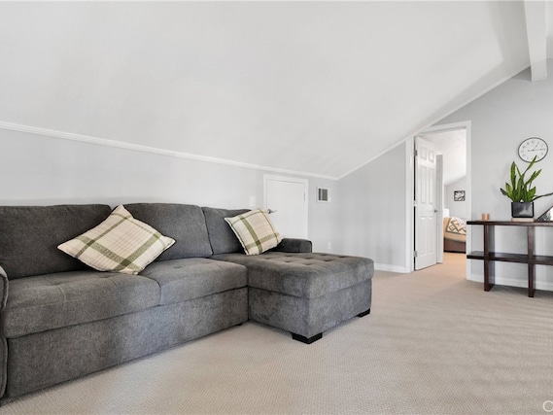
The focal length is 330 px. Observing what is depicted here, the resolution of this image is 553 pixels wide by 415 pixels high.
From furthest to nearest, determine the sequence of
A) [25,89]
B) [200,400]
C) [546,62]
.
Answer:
1. [546,62]
2. [25,89]
3. [200,400]

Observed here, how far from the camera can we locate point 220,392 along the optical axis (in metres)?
1.55

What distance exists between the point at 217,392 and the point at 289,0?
2316 millimetres

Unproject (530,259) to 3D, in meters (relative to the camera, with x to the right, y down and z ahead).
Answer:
(2.67, 0.54, 3.34)

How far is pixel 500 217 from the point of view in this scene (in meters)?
3.89

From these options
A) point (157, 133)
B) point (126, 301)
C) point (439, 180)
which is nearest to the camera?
point (126, 301)

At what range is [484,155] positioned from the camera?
13.3ft

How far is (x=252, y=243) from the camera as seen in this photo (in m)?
3.02

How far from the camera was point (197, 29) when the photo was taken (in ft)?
6.99

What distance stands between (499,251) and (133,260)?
4096mm

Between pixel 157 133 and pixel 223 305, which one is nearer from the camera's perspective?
pixel 223 305

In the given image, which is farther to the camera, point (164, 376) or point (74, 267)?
point (74, 267)

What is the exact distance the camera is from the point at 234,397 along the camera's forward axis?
4.94 ft

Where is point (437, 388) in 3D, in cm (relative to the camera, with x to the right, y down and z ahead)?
(79, 88, 157)

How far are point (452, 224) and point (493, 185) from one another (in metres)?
3.62

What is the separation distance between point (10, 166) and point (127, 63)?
106 cm

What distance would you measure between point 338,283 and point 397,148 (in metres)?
3.00

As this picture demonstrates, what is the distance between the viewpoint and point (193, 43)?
2212 mm

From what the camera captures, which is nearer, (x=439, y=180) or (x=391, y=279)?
(x=391, y=279)

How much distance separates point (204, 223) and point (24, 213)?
1303mm

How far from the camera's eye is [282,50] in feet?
8.12

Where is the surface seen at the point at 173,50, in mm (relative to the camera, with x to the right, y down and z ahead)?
(-687, -1055, 2213)

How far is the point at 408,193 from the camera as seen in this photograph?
14.8 feet
